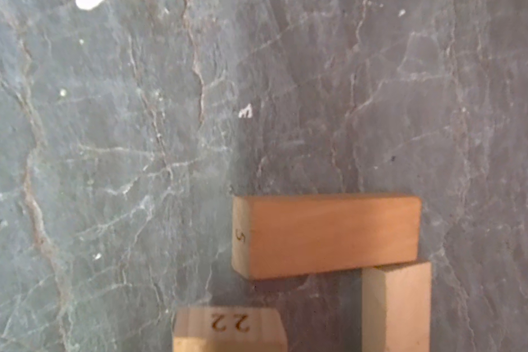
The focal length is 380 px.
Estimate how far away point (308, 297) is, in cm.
15.4
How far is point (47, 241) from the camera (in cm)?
11.4
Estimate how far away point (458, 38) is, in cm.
17.1
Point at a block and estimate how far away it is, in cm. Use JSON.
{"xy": [295, 233], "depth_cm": 13.1}
